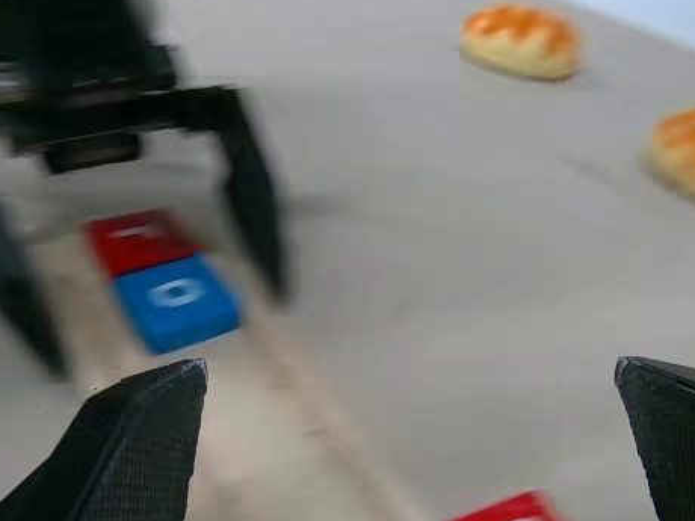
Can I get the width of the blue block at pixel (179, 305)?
31 mm.

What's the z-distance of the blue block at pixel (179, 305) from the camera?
191 mm.

